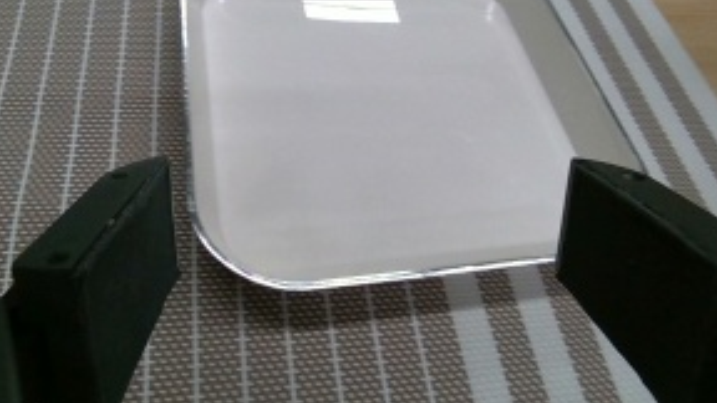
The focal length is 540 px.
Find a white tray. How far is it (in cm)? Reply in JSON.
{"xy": [397, 103], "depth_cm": 20.6}
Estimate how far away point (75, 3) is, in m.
0.208
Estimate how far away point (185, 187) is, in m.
0.173
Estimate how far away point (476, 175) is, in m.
0.193
